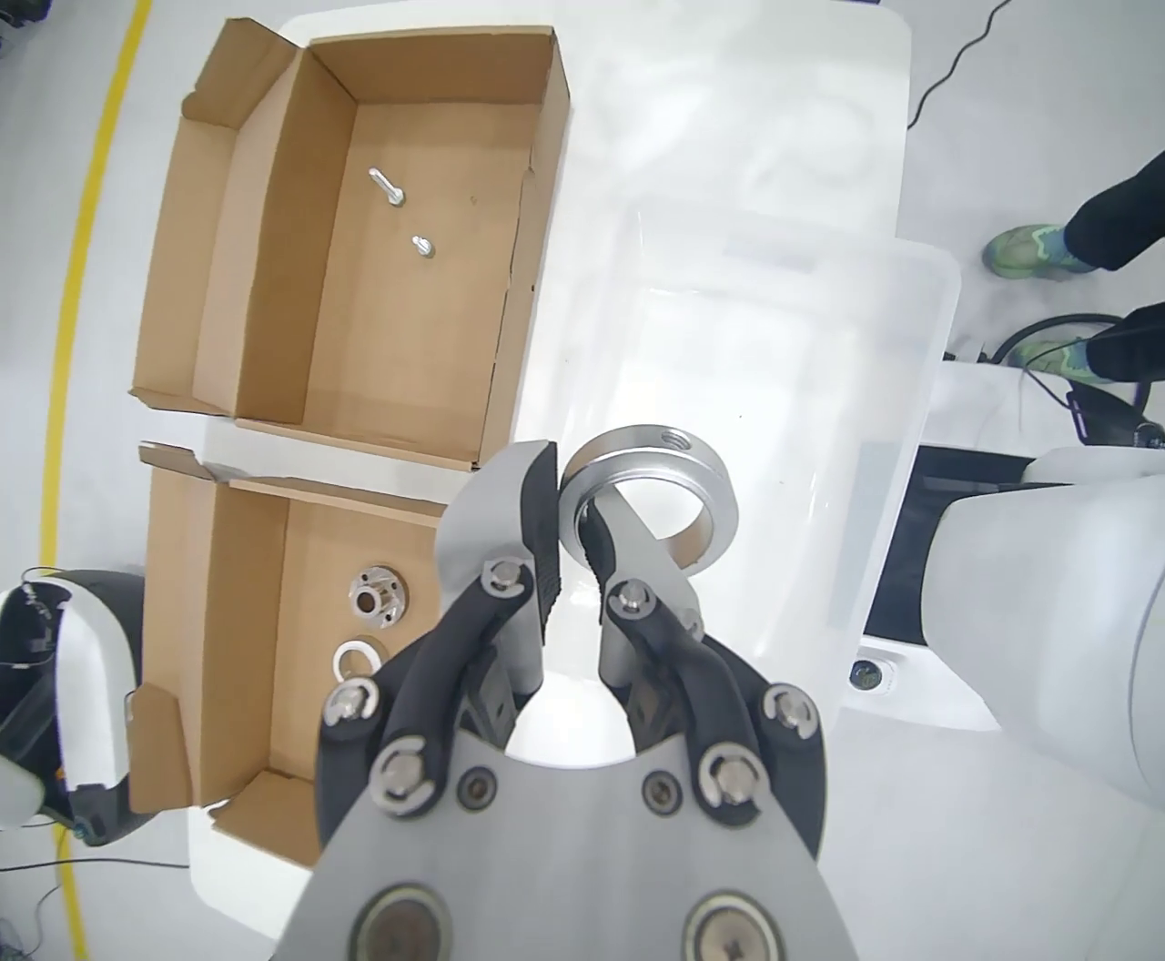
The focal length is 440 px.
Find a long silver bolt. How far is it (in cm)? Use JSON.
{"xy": [387, 187], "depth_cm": 35.8}
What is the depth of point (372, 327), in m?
0.388
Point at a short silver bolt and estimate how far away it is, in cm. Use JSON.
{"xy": [420, 245], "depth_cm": 36.2}
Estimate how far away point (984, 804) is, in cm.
93.4
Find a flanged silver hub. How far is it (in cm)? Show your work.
Location: (377, 595)
Edge pixels: (359, 616), (398, 577)
Apparent span = √((398 − 359)² + (616 − 577)²) = 55 px
True span ≈ 4.6 cm
Distance = focal length × true span ÷ apparent span = 440 × 4.6 ÷ 55 = 36.8 cm
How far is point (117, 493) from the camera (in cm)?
132.3
